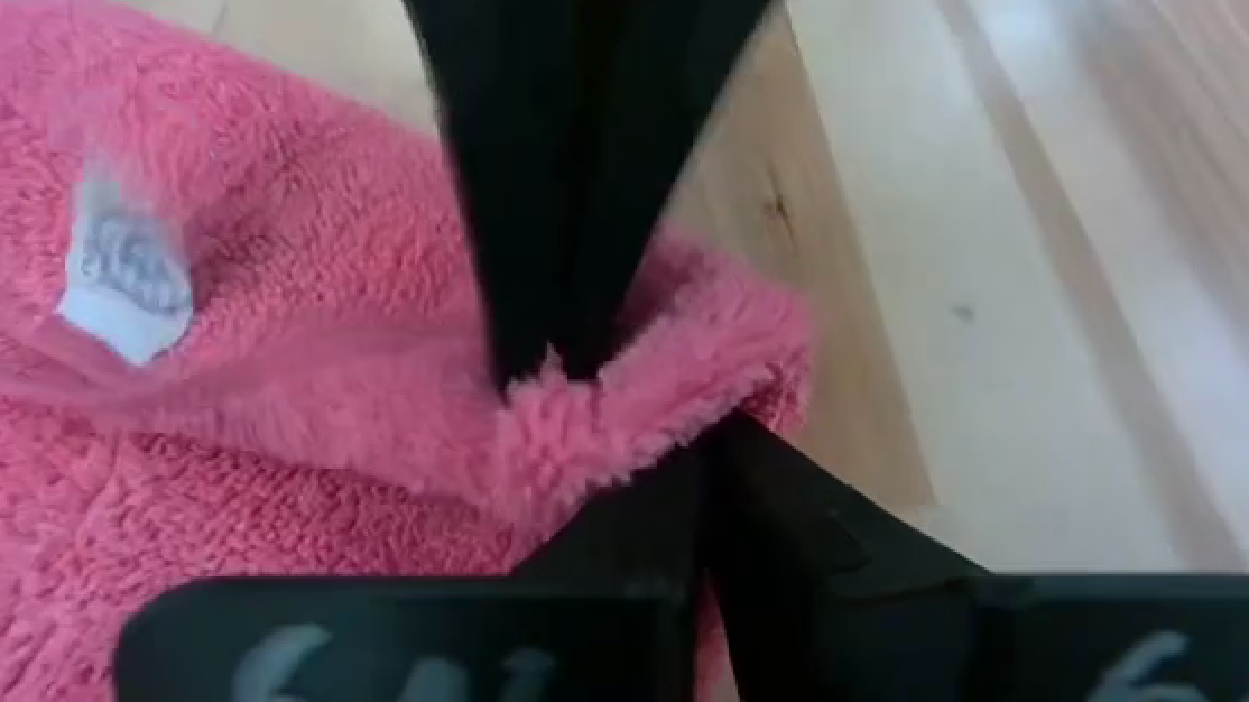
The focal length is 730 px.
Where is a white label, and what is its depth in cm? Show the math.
Location: (122, 276)
Opposite edges: (69, 256), (188, 275)
Span in pixels = √((188 - 69)² + (275 - 256)²) = 121 px
Actual span ≈ 1.9 cm
Depth = focal length · actual span / span in pixels = 730 · 1.9 / 121 = 11.5 cm
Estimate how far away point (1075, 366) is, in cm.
11.6
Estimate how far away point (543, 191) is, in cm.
7.5
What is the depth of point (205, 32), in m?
0.163
